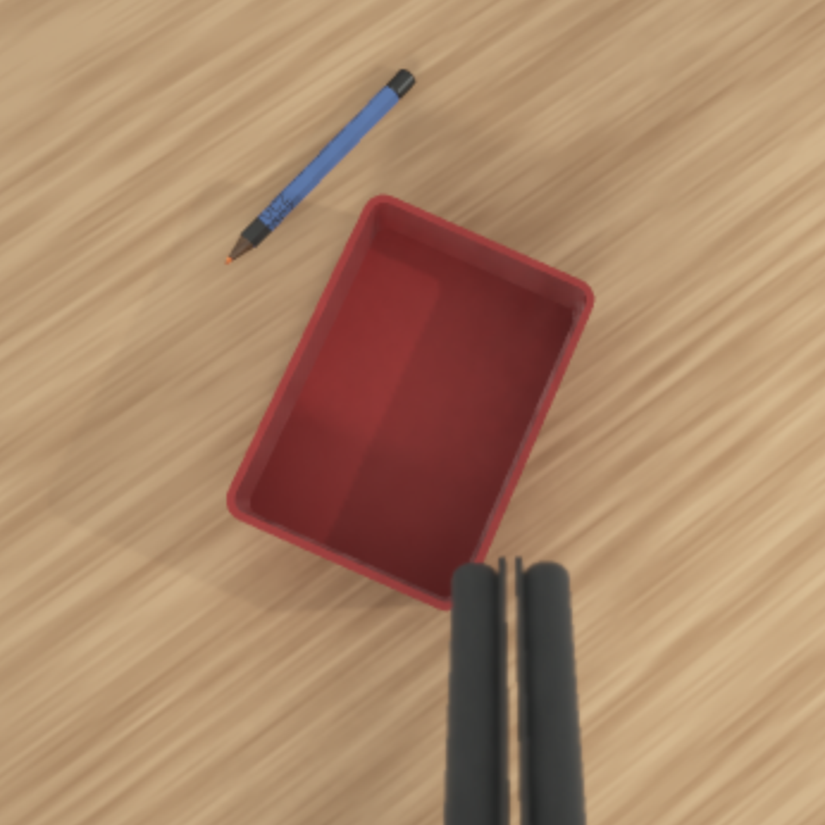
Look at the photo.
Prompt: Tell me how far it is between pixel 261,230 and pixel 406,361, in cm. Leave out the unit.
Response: 7.9

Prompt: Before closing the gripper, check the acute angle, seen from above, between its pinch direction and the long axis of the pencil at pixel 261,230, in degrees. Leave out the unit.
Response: 48

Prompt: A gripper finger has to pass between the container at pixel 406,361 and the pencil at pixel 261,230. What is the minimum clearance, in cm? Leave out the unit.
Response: 2.8

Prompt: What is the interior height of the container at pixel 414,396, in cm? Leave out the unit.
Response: 4.0

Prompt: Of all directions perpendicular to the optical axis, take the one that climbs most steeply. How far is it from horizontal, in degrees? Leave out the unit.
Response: 6

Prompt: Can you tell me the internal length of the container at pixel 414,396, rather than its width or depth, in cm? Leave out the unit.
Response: 12.6

